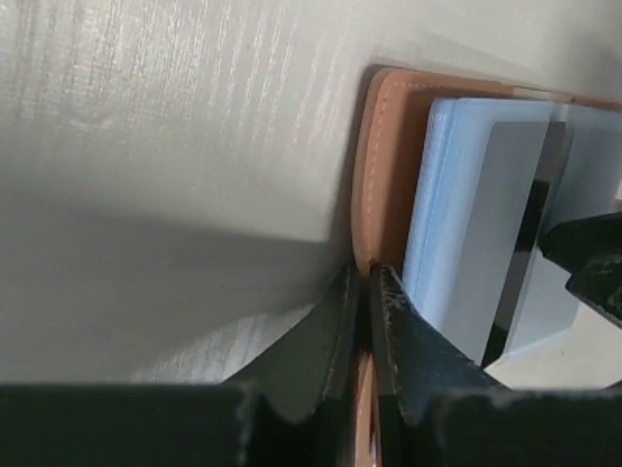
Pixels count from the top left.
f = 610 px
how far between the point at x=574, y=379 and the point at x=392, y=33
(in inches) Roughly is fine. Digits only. 10
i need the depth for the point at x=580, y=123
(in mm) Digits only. 185
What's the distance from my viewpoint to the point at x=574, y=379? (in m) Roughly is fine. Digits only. 0.31
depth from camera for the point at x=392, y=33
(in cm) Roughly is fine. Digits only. 13
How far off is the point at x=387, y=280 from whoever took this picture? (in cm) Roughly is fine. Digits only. 13
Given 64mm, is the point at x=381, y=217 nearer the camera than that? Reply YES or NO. NO
